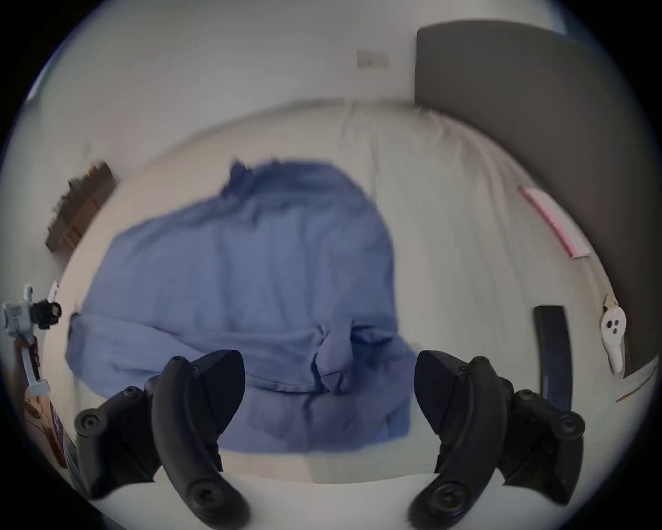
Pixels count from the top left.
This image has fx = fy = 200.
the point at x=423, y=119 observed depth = 21.7 inches.
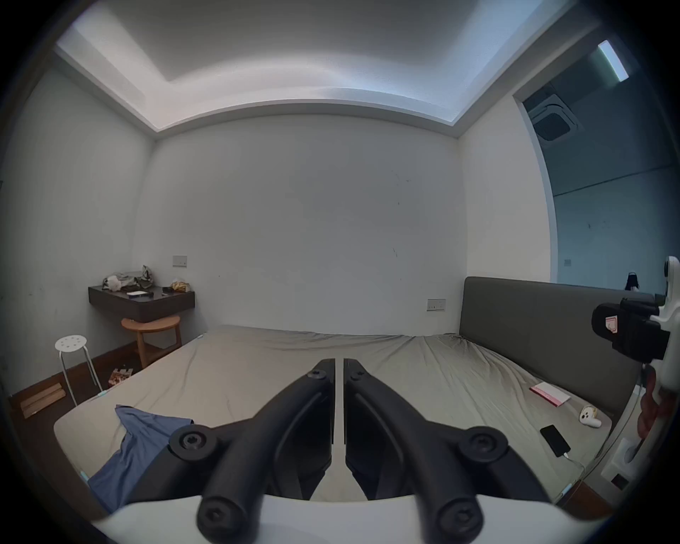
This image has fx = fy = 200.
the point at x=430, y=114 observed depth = 53.4 inches.
